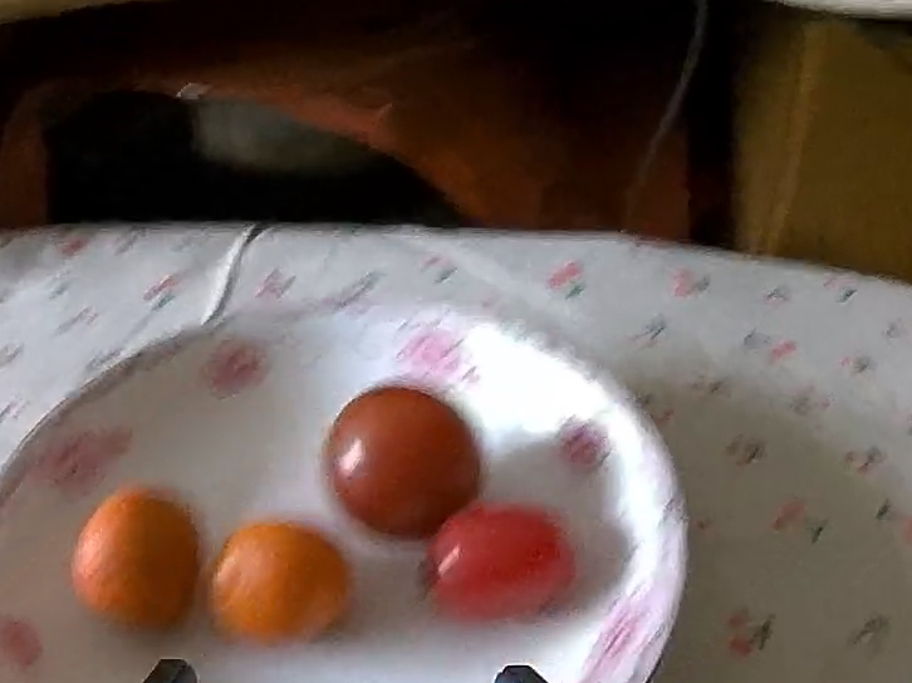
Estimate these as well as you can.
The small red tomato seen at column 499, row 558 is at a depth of 22 centimetres.
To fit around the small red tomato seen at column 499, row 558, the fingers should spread 4 centimetres.
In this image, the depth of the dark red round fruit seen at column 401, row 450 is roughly 24 centimetres.
